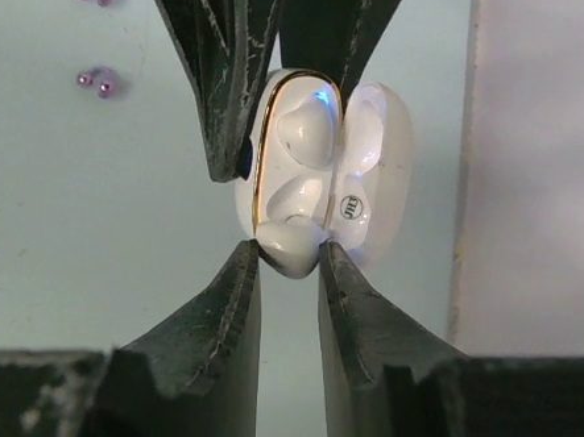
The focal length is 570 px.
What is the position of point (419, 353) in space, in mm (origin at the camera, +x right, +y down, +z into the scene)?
(17, 18, 78)

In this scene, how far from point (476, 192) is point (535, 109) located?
0.390 ft

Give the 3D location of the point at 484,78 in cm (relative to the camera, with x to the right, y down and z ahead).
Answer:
(24.3, -17.8, 70.6)

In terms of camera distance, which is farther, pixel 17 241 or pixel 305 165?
pixel 17 241

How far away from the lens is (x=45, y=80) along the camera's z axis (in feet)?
1.437

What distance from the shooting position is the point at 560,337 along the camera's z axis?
0.579 m

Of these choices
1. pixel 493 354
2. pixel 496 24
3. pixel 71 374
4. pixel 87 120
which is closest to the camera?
pixel 71 374

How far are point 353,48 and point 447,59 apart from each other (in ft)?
1.864

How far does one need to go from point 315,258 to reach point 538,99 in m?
0.572

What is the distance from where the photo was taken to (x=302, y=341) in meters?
0.561

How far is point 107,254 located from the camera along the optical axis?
0.463 m

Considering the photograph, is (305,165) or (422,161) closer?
(305,165)

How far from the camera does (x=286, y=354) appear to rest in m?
0.551

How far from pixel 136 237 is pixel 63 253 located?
0.191ft

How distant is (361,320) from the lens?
0.092 meters

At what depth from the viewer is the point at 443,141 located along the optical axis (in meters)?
0.672

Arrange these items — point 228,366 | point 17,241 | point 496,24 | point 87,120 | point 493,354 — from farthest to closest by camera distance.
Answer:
1. point 496,24
2. point 493,354
3. point 87,120
4. point 17,241
5. point 228,366

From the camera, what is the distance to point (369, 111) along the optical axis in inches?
5.92

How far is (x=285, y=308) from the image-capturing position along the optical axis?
1.810ft

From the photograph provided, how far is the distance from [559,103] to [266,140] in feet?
1.854

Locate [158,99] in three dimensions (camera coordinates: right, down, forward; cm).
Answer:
(-11.5, -10.3, 48.6)

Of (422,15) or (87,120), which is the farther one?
(422,15)

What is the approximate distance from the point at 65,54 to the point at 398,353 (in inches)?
17.42
